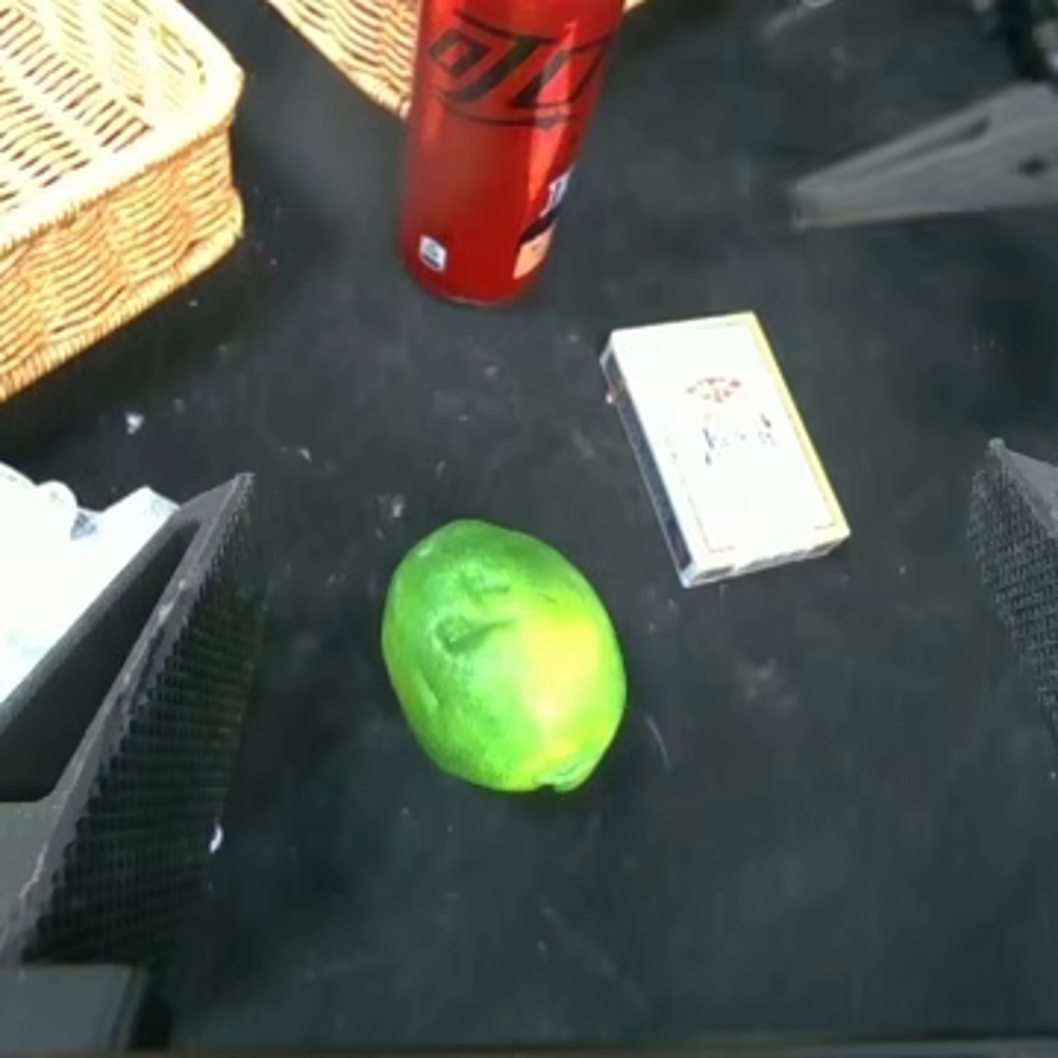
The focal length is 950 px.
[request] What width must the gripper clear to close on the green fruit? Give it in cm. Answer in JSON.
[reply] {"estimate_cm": 6.5}
